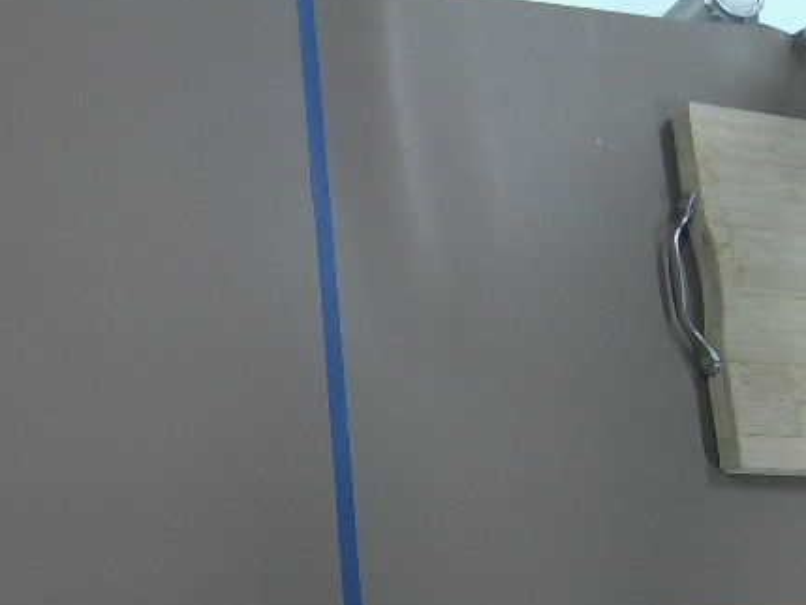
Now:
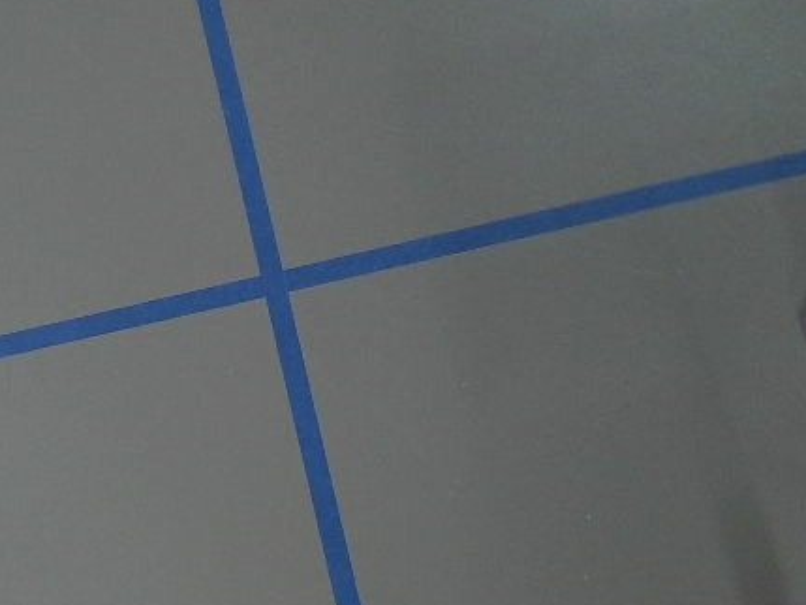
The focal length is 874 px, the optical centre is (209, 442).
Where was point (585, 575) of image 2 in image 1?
out of view
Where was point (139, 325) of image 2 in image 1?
out of view
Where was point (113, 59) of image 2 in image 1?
out of view
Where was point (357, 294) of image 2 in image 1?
out of view
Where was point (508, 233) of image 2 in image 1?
out of view
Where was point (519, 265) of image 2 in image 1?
out of view
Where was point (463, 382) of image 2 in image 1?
out of view
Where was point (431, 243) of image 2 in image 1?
out of view
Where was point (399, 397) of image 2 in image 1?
out of view
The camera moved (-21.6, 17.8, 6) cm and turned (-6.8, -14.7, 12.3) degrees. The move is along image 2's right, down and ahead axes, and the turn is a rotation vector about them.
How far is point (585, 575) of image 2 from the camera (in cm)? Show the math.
Match in image 1: out of view, so can't triangulate
Depth by eye ≈ 35.8 cm
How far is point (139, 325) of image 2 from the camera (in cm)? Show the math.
Match in image 1: out of view, so can't triangulate
Depth by eye ≈ 38.2 cm
